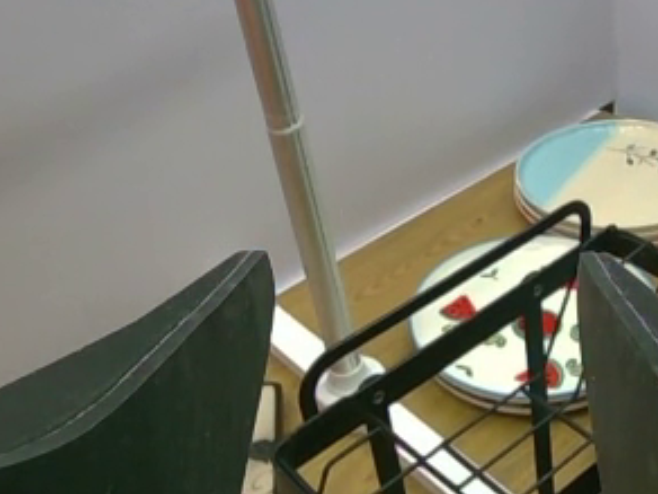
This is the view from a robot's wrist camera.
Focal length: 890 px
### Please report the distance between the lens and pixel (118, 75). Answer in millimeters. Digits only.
691

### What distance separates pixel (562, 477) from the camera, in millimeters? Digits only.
610

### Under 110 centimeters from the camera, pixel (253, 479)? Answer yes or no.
yes

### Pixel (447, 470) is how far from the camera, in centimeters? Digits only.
61.5

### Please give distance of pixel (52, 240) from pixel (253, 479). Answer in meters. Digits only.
0.241

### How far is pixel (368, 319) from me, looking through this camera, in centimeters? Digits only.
79.4

